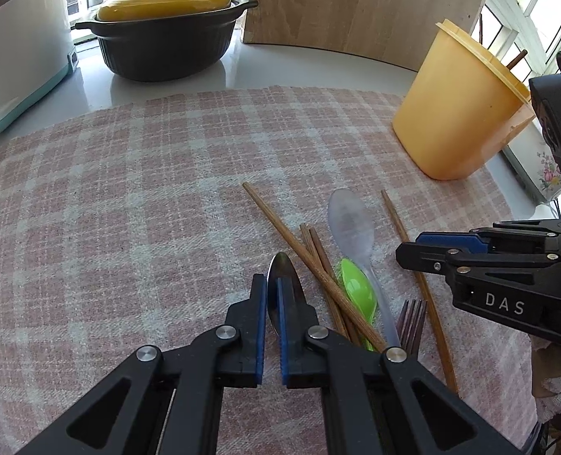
The photo places pixel (103, 231) at a depth of 12.8 centimetres.
The photo places pixel (352, 184) at a depth of 19.2 centimetres.
The photo places pixel (301, 115) at a depth of 21.8 centimetres.
The photo places pixel (172, 336) at a depth of 11.4 centimetres.
The photo places pixel (272, 172) at a depth of 17.8 centimetres.
The photo places pixel (175, 373) at a depth of 6.2 centimetres.
Taking depth into account, pixel (103, 231) and pixel (352, 184) are 18.1 centimetres apart.
